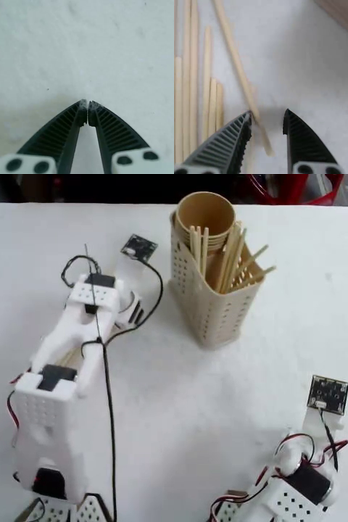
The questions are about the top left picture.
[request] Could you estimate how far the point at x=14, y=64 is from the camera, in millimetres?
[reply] Around 158 mm
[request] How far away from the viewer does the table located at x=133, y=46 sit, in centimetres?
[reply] Around 16.8 cm
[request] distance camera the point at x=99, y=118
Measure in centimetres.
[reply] Around 11.4 cm
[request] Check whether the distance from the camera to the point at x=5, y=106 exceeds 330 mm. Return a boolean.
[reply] False
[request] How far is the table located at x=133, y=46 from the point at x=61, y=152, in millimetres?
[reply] Around 127 mm
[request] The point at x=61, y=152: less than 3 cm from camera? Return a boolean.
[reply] False
